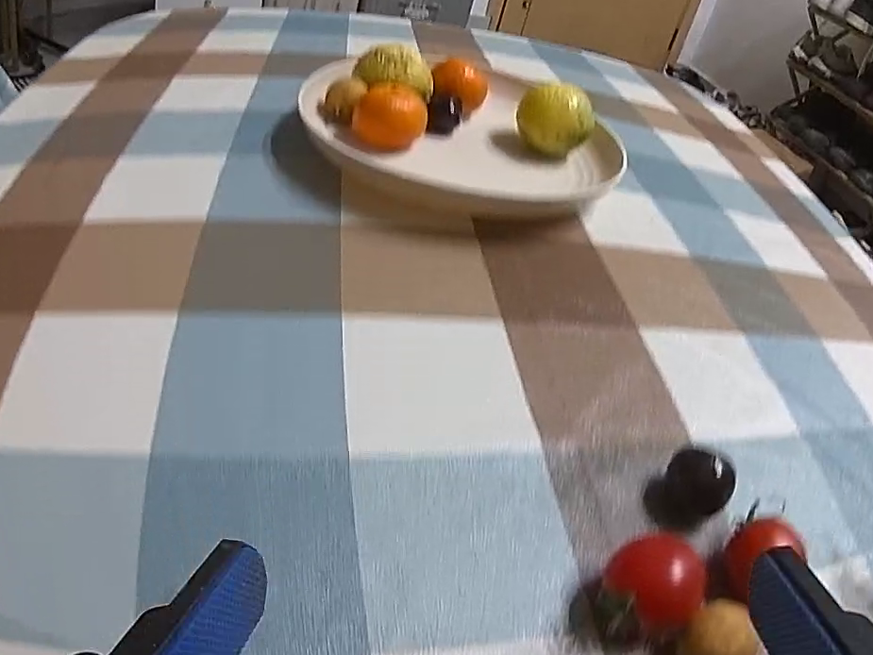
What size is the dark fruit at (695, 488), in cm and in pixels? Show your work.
Real size ≈ 2.4 cm
Edge pixels: (683, 514), (714, 451)
Size in pixels = √((714 − 683)² + (514 − 451)²) = 70 px
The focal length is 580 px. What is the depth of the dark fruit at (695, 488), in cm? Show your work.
Distance from the camera = focal length × real size / size in pixels = 580 × 2.4 / 70 = 19.9 cm
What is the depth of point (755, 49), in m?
2.039
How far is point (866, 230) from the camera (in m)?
1.466
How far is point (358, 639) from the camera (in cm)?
14.2
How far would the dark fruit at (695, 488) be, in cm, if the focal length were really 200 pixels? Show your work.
Distance from the camera = focal length × real size / size in pixels = 200 × 2.4 / 70 = 6.9 cm
